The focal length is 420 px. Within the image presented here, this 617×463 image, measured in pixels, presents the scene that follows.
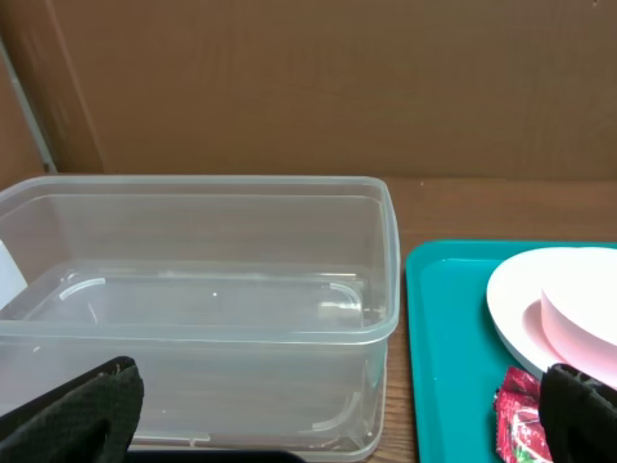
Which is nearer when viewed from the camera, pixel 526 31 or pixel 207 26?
pixel 526 31

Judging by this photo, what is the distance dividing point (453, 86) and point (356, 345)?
44.2 centimetres

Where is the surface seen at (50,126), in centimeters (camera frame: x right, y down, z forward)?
(-38.8, -15.8, 66.2)

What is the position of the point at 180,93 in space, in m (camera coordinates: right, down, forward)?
(-0.177, -0.193, 0.601)

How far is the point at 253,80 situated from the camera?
1.883 feet

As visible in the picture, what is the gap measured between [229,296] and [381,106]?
33.4 cm

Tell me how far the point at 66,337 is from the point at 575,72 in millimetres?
595

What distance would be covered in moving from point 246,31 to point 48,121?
34.4 cm

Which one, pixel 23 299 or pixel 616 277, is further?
pixel 23 299

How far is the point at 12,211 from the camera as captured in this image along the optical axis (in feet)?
1.227

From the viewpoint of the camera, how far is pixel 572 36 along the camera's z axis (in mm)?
478

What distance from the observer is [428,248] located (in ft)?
1.350

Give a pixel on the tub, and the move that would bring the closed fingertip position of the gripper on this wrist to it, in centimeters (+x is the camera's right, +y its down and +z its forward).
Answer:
(175,296), offset (-12.8, 2.6, 29.9)

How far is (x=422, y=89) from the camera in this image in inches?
21.29

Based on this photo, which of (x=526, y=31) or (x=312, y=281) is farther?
(x=526, y=31)

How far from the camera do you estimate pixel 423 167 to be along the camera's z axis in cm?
59.6

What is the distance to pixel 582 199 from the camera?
0.516m

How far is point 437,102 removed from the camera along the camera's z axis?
546 mm
